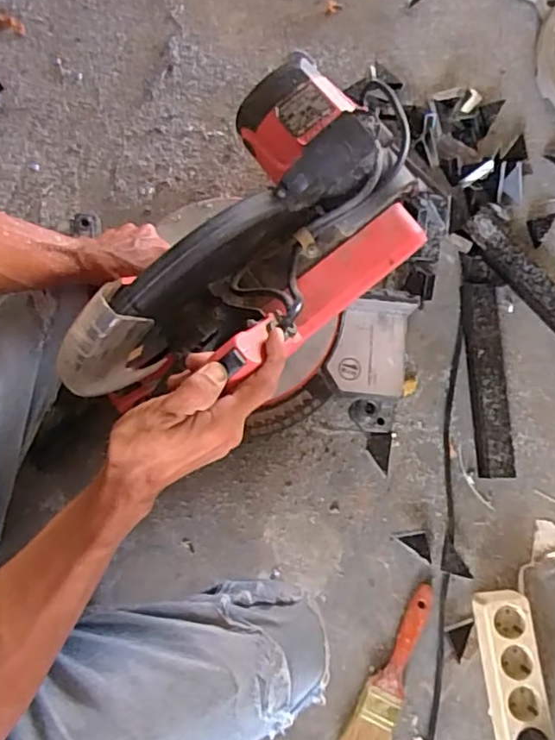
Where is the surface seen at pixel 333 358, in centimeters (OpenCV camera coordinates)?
(6.7, -1.5, 74.9)

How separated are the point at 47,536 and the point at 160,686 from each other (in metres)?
0.181

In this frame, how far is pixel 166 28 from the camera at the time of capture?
861 millimetres

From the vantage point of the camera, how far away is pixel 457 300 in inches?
32.90

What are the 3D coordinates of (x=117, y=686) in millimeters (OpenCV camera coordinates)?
(-130, 255, 501)

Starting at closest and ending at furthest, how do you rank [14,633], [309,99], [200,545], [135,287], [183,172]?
[14,633] < [135,287] < [309,99] < [200,545] < [183,172]

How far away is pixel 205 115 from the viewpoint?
2.798 ft

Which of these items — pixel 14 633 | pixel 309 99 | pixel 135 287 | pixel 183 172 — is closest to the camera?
pixel 14 633

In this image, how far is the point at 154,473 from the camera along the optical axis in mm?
436

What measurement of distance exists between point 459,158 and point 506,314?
234mm

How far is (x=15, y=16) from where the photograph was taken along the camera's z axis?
2.746 feet

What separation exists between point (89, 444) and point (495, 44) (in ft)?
2.671

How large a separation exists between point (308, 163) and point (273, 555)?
47.8 cm

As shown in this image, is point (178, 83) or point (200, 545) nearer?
point (200, 545)

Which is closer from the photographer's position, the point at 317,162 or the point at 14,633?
the point at 14,633

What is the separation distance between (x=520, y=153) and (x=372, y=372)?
411mm

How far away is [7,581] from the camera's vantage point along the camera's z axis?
407mm

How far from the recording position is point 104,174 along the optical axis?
822 mm

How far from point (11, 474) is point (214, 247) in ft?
0.975

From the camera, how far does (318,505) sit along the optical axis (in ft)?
2.579

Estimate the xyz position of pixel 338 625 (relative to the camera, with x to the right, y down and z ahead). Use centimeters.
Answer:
(7.3, 31.1, 76.8)

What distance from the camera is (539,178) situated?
2.902ft

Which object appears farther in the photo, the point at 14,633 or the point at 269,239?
the point at 269,239
